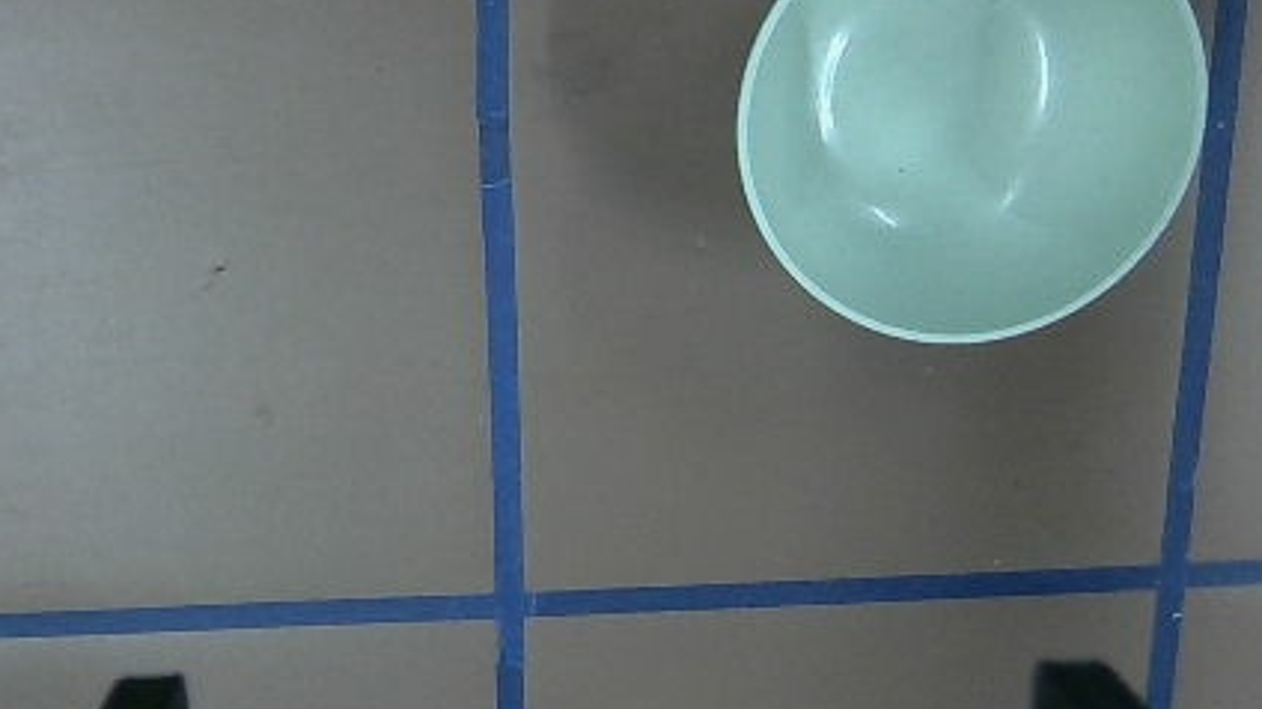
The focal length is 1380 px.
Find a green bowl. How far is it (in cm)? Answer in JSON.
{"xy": [974, 96], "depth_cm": 44.9}
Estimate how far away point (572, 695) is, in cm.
50.3
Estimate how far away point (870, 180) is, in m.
0.454
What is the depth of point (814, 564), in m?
0.493
